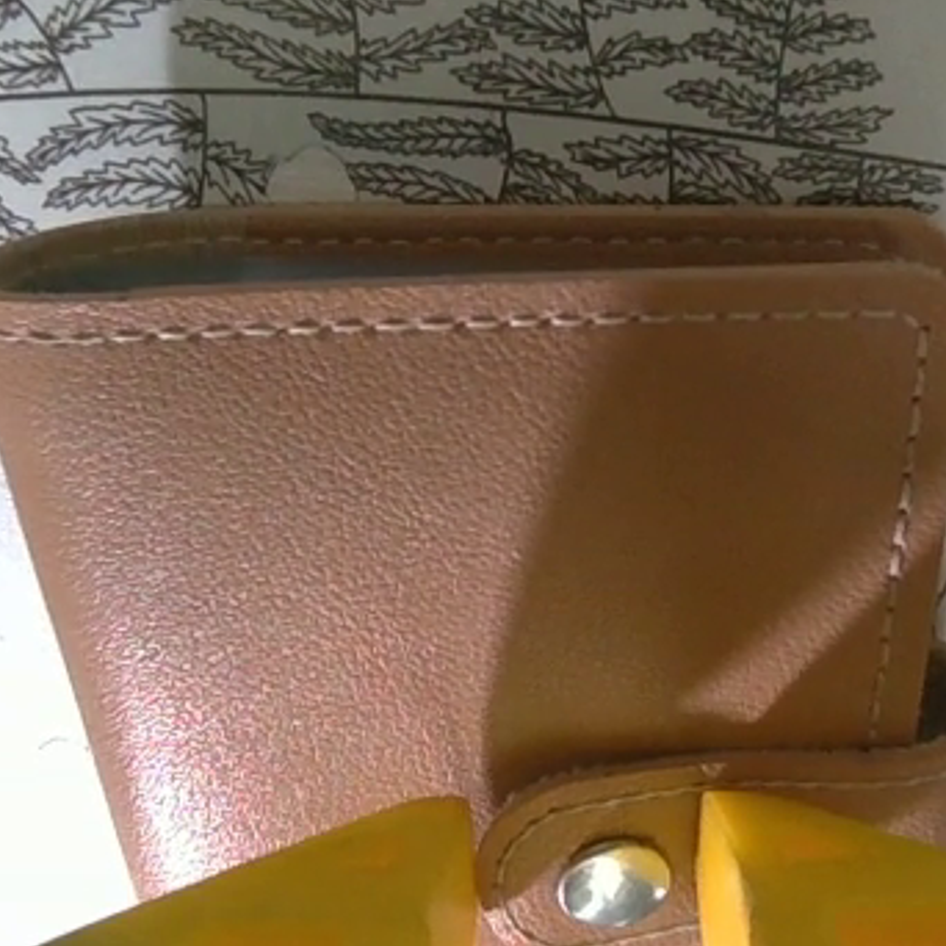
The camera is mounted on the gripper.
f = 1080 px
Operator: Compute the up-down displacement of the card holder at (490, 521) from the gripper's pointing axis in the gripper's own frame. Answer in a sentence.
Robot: The up/down offset of the card holder from the tool axis, in the gripper's frame, is 3.2 cm up.
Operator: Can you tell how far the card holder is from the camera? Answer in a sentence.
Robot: The card holder appears at a camera distance of 8.0 cm.
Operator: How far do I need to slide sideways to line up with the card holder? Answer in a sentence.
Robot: The side-to-side move that centers the gripper on the card holder is 0.8 cm to the left.
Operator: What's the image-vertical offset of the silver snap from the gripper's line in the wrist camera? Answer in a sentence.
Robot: On the wrist cam picture, the silver snap is away from where the fingers aim, vertically, by 0.1 cm down.
